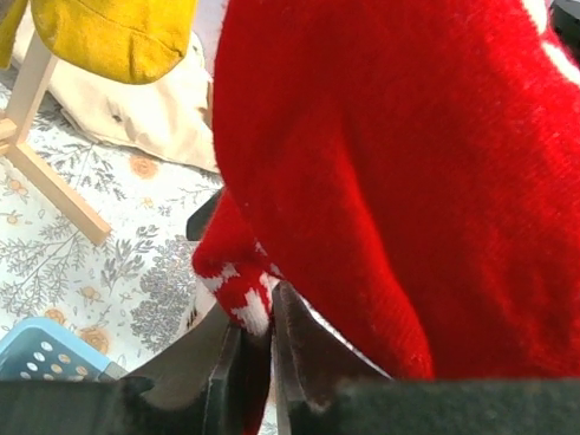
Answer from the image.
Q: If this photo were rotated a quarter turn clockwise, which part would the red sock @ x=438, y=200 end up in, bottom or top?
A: bottom
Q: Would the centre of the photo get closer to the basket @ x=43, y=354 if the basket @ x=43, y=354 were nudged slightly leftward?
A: no
